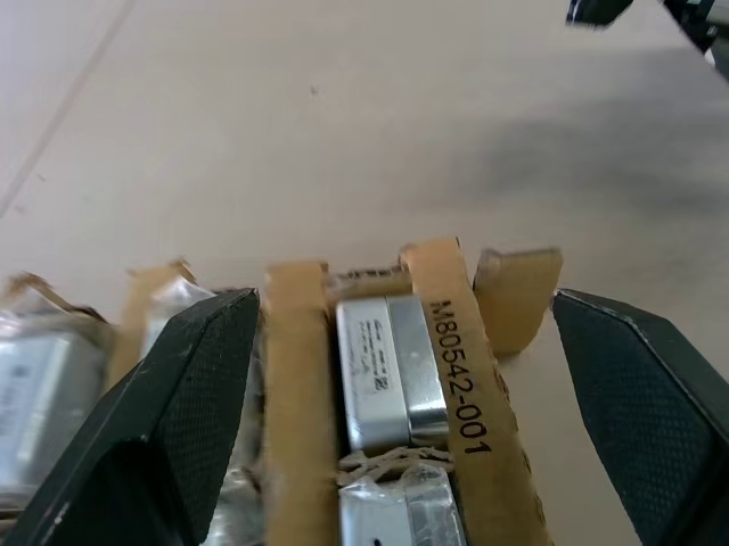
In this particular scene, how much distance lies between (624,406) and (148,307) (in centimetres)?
12.0

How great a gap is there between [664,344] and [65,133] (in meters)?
0.278

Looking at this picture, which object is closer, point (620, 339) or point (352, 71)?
point (620, 339)

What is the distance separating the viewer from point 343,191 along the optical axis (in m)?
0.202

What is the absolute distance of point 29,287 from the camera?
0.134m

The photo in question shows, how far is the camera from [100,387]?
4.44 inches

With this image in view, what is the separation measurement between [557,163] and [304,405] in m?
0.168

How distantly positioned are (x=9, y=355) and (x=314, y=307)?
0.254ft

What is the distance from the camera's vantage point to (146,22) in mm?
301

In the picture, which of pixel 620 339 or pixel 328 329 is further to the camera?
pixel 328 329

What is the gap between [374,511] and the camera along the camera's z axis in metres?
0.091

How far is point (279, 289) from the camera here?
0.133 meters

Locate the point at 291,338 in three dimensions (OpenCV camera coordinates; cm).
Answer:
(-2.0, 1.7, 12.3)

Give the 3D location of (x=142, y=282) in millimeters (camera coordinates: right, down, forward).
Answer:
(-68, 2, 135)

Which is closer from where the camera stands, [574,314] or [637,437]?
[637,437]

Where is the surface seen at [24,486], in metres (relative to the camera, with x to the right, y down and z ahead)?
(-0.071, 0.044, 0.091)

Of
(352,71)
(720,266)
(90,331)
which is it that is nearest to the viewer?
(90,331)

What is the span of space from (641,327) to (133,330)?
0.398ft

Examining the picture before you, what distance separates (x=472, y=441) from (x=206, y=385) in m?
0.065

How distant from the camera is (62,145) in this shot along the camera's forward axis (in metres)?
0.228

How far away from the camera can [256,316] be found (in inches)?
4.23

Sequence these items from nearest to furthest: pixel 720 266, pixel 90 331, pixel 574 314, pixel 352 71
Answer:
pixel 574 314
pixel 90 331
pixel 720 266
pixel 352 71

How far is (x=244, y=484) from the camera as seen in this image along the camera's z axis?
0.332ft
